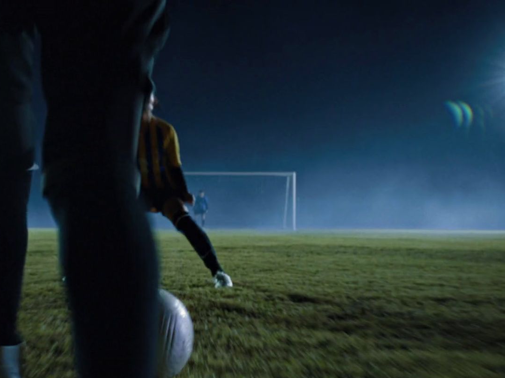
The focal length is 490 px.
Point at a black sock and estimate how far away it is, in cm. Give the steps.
Pixel: (198, 242)
Edges: (181, 216), (219, 270)
Span in the image = sqrt((219 - 181)^2 + (270 - 216)^2) = 66 px
True span ≈ 41.2 cm
Depth = focal length * true span / span in the image = 490 * 41.2 / 66 = 305.9 cm
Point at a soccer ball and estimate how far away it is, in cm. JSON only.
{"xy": [172, 337], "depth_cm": 128.6}
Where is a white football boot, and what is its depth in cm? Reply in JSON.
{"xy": [4, 377], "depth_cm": 108.0}
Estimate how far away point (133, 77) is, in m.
0.871
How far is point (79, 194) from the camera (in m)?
0.828
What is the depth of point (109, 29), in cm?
85.2
